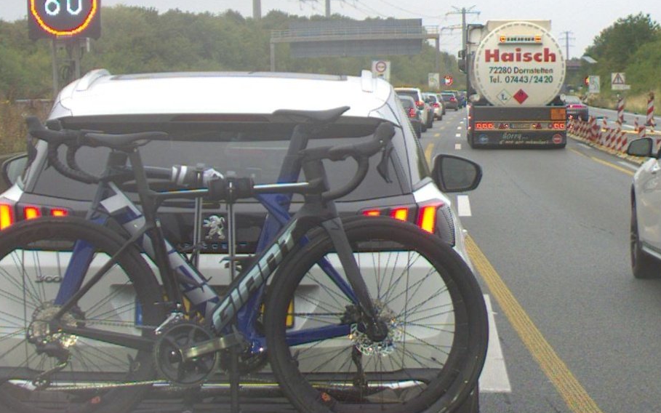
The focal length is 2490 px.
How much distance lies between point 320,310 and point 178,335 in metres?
0.78

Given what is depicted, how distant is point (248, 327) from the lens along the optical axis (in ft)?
24.6

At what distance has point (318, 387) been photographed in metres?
8.14

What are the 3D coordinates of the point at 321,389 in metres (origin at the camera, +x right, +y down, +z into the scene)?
(-0.03, 0.54, 7.44)

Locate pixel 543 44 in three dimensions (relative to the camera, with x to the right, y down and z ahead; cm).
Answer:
(550, -415, 6421)

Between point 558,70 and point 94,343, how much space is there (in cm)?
5735

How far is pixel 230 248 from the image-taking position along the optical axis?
8132mm

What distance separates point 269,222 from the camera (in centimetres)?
759

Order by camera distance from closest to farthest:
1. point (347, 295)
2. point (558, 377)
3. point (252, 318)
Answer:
point (252, 318) < point (347, 295) < point (558, 377)

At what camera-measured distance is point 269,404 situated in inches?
315

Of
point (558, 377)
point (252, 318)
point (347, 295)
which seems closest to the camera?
point (252, 318)

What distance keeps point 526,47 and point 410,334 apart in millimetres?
57066

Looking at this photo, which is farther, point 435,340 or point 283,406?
point 435,340

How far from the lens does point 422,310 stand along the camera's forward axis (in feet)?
26.9

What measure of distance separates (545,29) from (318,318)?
5681 centimetres

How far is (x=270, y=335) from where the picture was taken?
7.79 metres

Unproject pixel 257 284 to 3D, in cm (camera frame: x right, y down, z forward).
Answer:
(-23, 24, 776)

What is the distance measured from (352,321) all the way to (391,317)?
41 centimetres

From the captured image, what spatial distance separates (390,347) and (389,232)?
0.63 metres

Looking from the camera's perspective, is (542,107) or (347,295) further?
(542,107)

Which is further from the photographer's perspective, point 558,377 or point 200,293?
point 558,377

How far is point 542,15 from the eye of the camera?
212 feet

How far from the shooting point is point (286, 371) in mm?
7586
